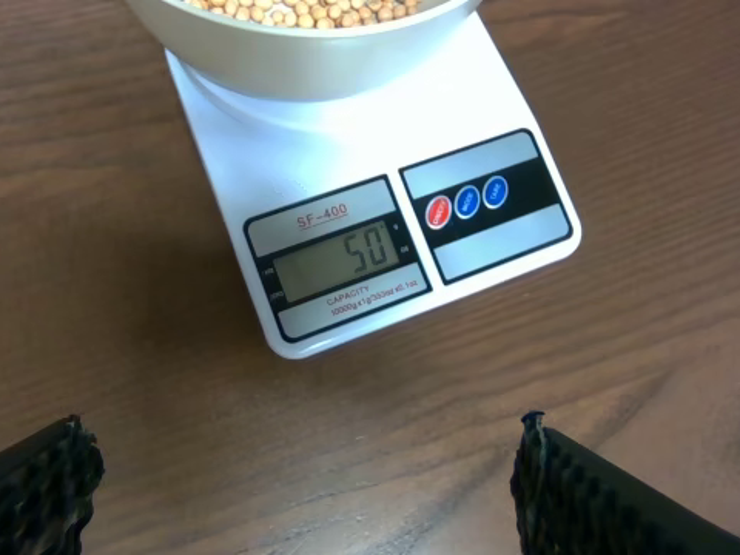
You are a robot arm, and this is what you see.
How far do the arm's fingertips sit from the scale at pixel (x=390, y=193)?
roughly 149 millimeters
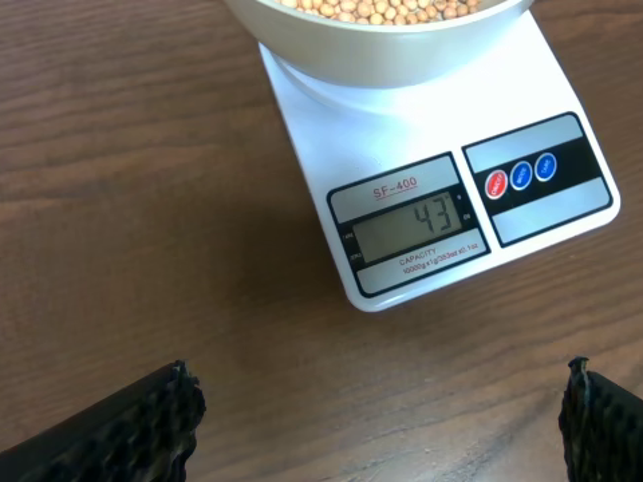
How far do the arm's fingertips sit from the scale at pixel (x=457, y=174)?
roughly 148 millimeters
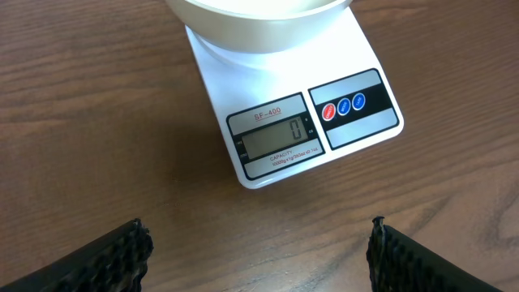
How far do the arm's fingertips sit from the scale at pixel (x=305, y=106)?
roughly 148 millimeters
